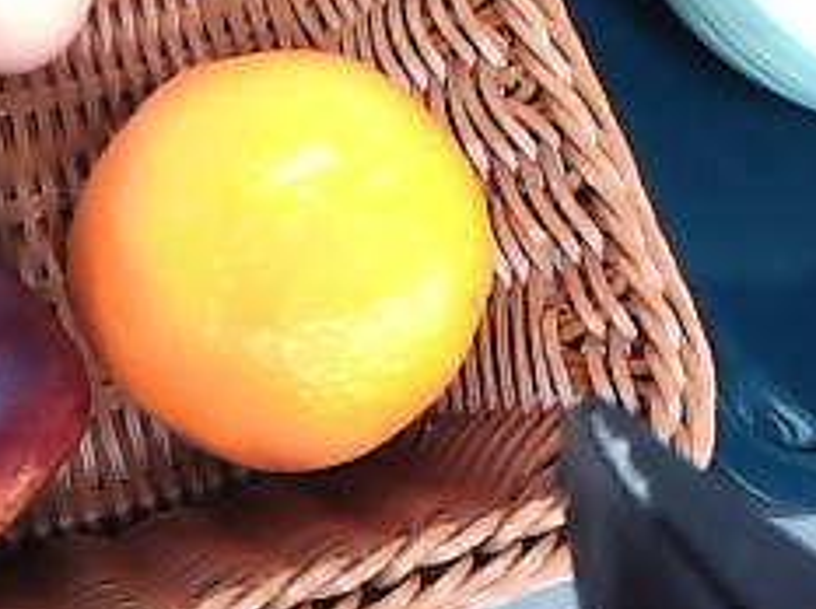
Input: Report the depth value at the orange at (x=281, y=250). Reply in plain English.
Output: Roughly 27.2 centimeters from the viewpoint.
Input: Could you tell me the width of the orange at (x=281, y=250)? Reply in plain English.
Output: That'd be about 7.3 centimeters.
